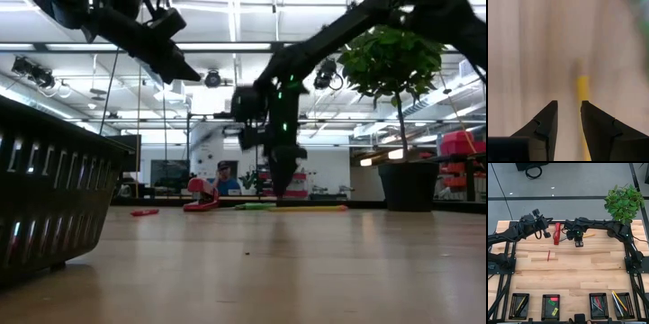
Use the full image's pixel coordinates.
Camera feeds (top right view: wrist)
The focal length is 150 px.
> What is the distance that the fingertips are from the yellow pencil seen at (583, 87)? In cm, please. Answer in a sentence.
It's 2.3 centimetres.
